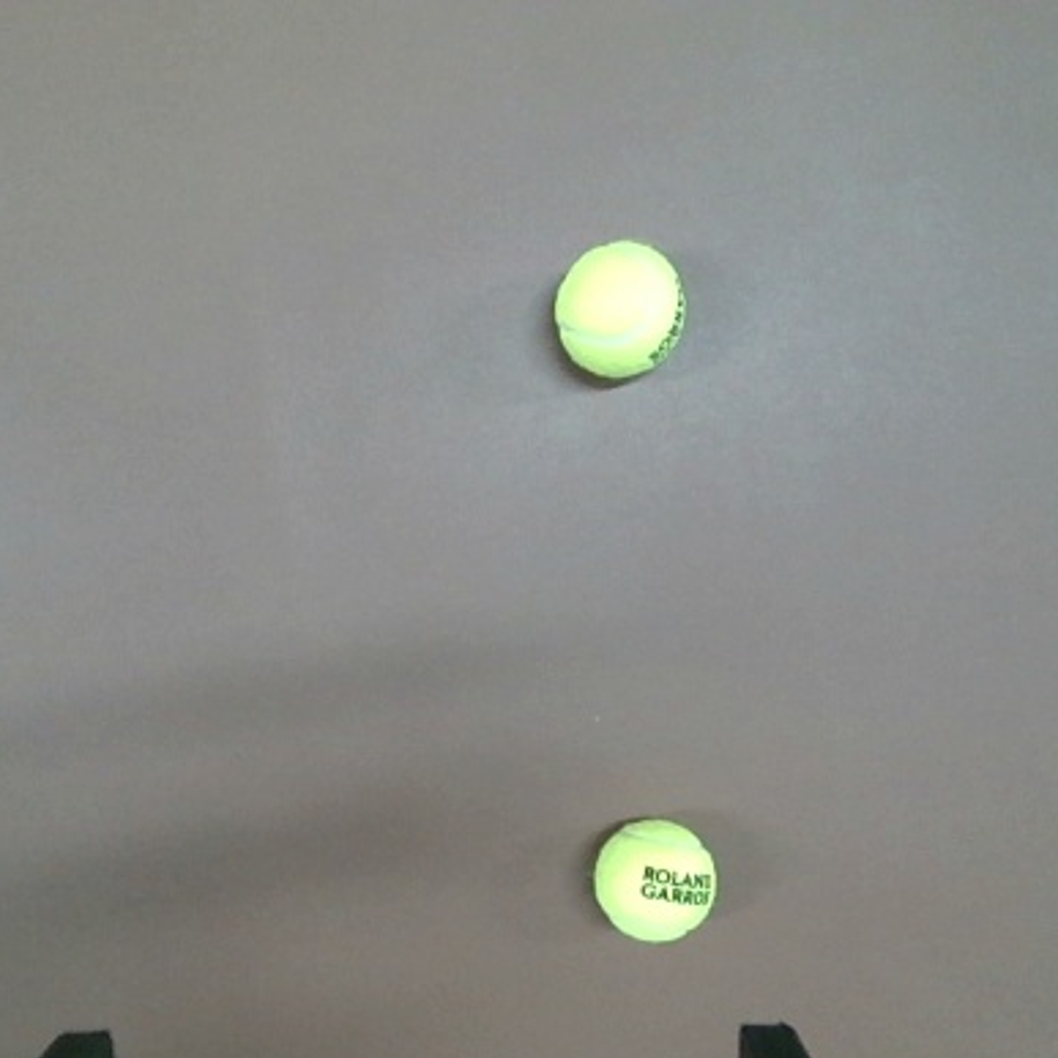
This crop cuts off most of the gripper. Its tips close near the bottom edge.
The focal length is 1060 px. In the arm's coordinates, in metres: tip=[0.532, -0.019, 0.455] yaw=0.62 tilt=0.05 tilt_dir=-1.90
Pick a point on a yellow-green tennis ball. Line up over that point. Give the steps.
Yellow-green tennis ball: at (621, 299)
Spot straight below the gripper: (503, 649)
Error right in the picture ≈ 0.064 m
Error up in the picture ≈ 0.184 m
Picture right, in the arm's axes = (cos(yaw), sin(yaw)) = (cos(0.62), sin(0.62)) = (0.814, 0.581)
Picture up, in the arm's axes = (-sin(yaw), cos(yaw)) = (-0.581, 0.814)
Move = error right × picture right + error up × picture up = 0.064 × (0.814, 0.581) + 0.184 × (-0.581, 0.814) = (-0.055, 0.187) m
Goal = tip + move = (0.532, -0.019) + (-0.055, 0.187) = (0.477, 0.168) m
Distance to move = √((-0.055)² + 0.187²) = 0.195 m
Lined up already (within 0.02 m)? 0.195 ≥ 0.02, so no
